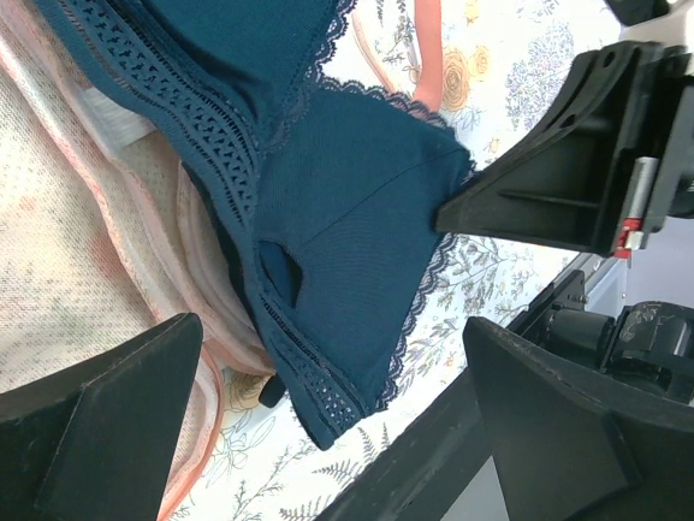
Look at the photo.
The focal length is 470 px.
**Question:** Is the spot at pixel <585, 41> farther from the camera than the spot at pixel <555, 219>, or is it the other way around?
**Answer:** the spot at pixel <585, 41>

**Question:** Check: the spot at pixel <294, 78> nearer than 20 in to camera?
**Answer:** yep

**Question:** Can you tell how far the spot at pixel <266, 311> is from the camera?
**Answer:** 7.3 in

